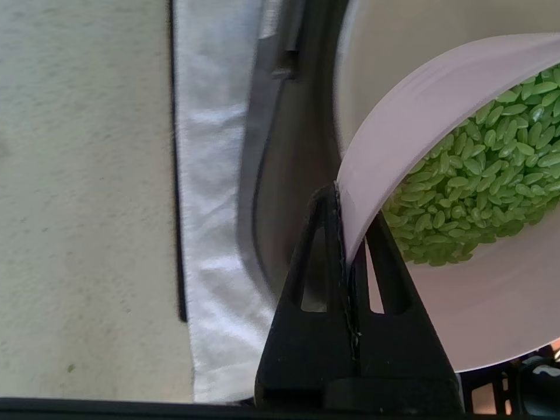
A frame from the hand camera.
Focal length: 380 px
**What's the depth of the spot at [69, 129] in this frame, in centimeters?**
Approx. 32.2 centimeters.

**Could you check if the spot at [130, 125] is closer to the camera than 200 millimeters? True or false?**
False.

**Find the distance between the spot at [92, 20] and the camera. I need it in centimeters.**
Approx. 31.0 centimeters.

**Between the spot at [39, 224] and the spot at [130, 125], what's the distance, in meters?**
Approx. 0.112 meters.

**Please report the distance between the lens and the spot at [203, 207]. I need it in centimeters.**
Approx. 37.2 centimeters.

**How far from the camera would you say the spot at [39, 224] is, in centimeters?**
Approx. 33.0 centimeters.

